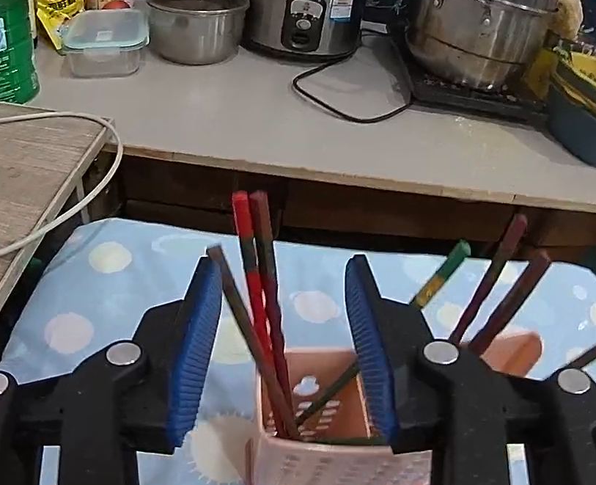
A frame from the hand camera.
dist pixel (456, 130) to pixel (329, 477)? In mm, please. Looks like 603 mm.
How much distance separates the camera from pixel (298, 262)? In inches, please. Pixel (298, 262) sits about 19.5 in away.
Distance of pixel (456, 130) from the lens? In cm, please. Approximately 70.0 cm.
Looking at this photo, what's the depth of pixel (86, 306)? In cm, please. Approximately 41.0 cm.
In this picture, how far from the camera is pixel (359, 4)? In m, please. Depth: 0.745 m.
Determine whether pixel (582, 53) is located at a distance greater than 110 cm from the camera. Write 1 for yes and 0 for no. 0
